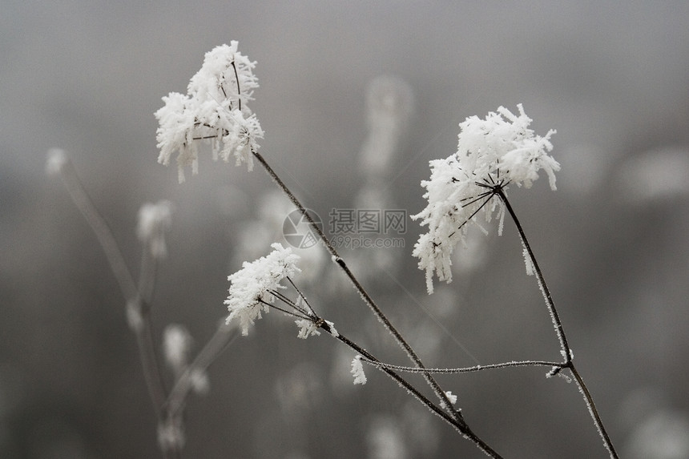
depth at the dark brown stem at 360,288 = 0.169 m
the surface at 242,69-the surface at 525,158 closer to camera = the surface at 525,158
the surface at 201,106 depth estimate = 0.169 m
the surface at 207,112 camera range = 0.168 m
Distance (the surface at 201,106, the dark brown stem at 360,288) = 0.068 m
